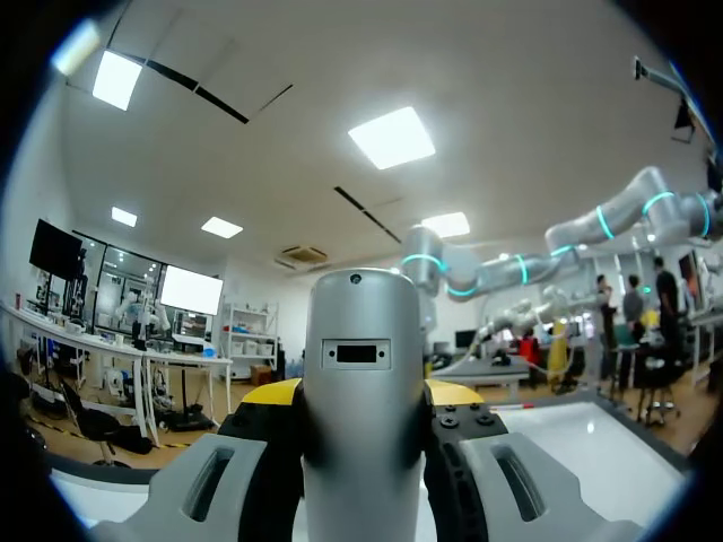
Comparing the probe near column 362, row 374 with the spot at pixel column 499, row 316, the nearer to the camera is the probe near column 362, row 374.
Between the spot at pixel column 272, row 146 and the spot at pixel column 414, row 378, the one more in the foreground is the spot at pixel column 414, row 378.
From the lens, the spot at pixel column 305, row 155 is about 2.07 m away.
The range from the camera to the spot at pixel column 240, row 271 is 4.53 m.
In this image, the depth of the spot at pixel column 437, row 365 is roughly 4.06 m.
